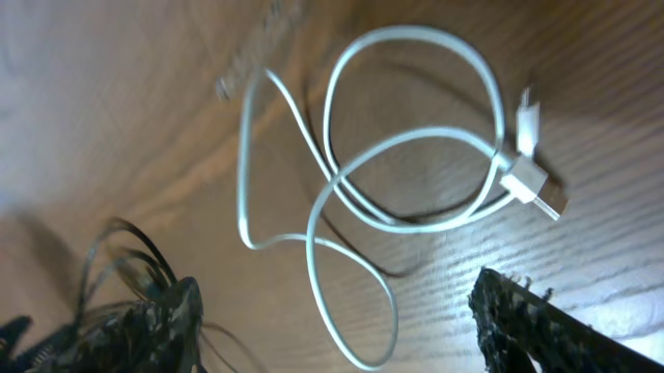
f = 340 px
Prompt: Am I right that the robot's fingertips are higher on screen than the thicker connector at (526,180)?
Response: No.

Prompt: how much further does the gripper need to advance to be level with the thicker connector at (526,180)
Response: 5.3 centimeters forward.

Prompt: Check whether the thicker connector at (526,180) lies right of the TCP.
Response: Yes.

